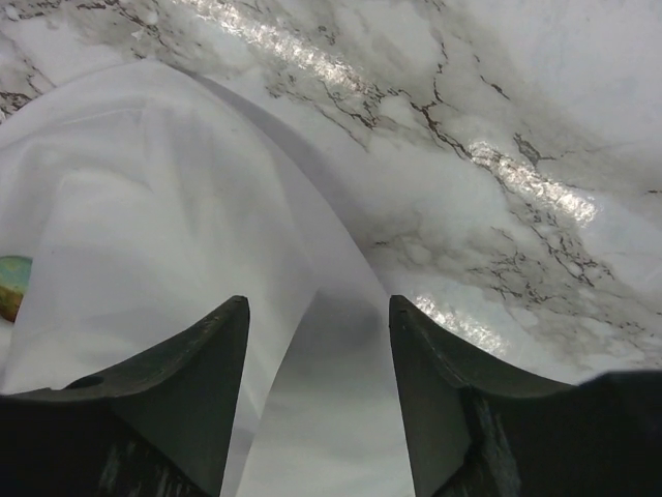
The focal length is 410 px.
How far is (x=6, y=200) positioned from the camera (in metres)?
0.187

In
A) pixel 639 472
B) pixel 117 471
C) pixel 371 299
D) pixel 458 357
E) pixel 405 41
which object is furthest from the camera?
pixel 371 299

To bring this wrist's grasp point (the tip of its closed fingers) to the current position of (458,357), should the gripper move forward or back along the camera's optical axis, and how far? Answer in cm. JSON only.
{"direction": "back", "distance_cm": 6.2}

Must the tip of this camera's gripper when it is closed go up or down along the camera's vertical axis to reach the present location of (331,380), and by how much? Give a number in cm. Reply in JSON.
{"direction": "down", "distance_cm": 3.6}

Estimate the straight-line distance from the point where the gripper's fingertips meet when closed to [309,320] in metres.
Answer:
0.025

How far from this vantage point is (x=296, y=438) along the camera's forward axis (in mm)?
179

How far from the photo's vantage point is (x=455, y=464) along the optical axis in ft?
0.223

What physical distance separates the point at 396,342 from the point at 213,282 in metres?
0.092

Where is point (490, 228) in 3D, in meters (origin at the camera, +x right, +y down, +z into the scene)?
(0.065, -0.009, 0.167)

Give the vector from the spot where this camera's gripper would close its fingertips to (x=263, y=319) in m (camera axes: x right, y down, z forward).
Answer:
(-0.025, 0.011, 0.031)

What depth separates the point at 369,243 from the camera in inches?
7.05

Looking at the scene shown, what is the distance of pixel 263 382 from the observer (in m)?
0.188

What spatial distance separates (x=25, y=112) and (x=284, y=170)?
12.9 centimetres

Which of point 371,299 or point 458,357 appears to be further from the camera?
point 371,299

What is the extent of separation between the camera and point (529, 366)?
0.185 m

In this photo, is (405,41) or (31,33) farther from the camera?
(31,33)

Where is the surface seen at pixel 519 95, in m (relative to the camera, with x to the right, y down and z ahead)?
(0.069, -0.057, 0.148)

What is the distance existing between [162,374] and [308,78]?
125 mm

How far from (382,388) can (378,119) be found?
11.3cm

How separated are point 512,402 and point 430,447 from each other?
4.7cm

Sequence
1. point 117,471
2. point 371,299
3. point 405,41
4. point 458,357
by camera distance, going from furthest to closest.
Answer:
point 371,299 > point 405,41 > point 458,357 > point 117,471

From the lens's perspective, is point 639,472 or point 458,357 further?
point 458,357

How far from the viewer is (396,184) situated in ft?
0.551

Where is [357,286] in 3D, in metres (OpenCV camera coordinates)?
(0.010, 0.015, 0.169)

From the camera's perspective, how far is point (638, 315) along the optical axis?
16.7 cm

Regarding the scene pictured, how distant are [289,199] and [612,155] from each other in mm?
124

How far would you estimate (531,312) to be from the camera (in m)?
0.176
